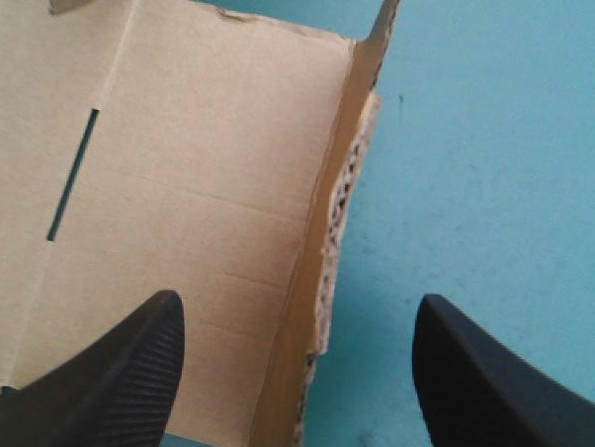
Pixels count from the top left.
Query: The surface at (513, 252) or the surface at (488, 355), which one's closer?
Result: The surface at (488, 355).
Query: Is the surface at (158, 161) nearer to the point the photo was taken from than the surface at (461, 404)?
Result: No.
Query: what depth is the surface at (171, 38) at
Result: 21.9 cm.
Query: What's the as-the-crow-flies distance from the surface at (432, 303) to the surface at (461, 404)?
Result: 2.5 cm.
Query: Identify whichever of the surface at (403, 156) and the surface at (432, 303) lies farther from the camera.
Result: The surface at (403, 156).
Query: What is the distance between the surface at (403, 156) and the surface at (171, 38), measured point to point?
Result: 11.7 cm.
